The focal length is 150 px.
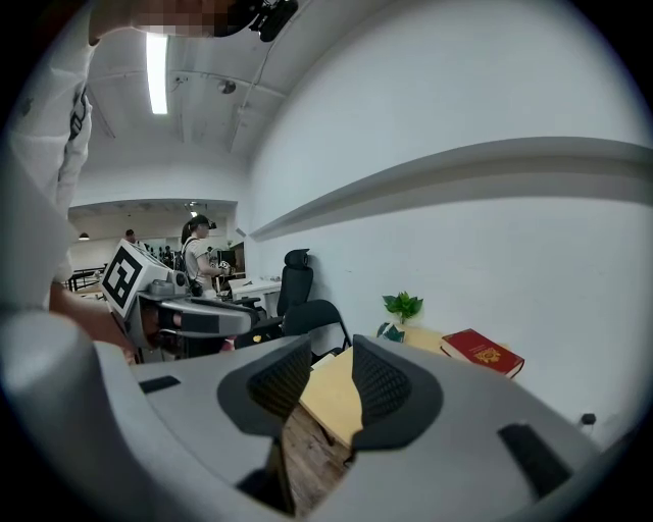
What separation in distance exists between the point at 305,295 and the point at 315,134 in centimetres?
124.0

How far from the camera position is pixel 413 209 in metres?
0.685

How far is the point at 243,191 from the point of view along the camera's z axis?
8.603ft

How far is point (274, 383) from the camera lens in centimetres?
6.2

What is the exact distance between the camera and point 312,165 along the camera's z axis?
3.357 ft

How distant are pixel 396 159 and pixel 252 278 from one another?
2200 mm

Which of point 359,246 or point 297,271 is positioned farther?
point 297,271

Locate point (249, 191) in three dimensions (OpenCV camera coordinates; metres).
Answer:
(-1.484, -1.294, 2.542)

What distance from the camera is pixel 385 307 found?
0.847 m

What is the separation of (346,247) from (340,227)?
0.494 ft

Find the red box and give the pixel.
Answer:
(482, 351)

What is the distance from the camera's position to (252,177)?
2.387 meters

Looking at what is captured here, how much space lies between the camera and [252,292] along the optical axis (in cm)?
151.9

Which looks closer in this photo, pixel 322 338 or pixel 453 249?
pixel 453 249

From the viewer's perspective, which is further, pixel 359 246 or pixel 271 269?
pixel 271 269

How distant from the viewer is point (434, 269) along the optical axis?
63.4cm

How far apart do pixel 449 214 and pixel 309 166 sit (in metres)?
0.977

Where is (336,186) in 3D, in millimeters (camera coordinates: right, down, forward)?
(42, -440, 856)
